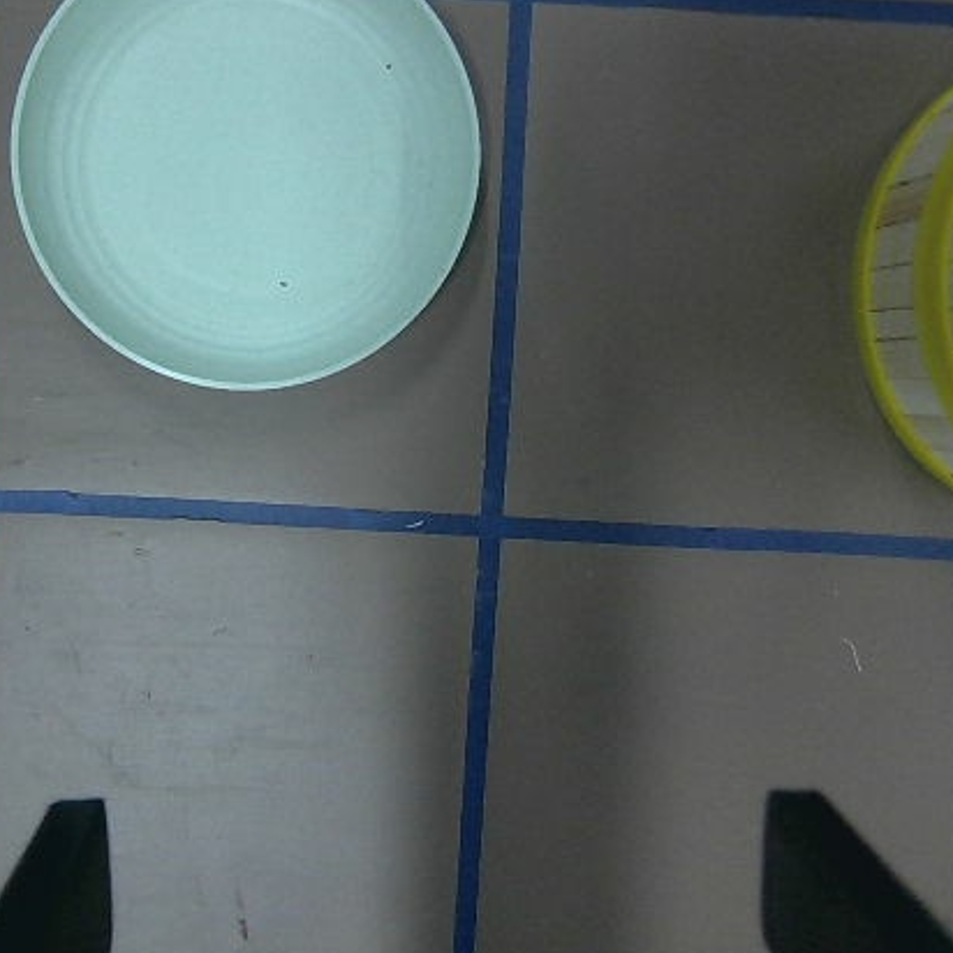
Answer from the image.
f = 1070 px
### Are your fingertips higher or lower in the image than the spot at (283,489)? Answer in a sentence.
In the image, the fingertips appear lower than the spot at (283,489).

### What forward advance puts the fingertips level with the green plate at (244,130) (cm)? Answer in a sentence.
The axial distance from the jaws to the green plate at (244,130) is 33.3 cm.

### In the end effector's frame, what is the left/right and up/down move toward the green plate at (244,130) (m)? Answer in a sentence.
To center the green plate at (244,130) on the tool axis, the gripper moves 0.058 m to the left and 0.159 m up.

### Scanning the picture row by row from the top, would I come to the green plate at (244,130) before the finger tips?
Yes.

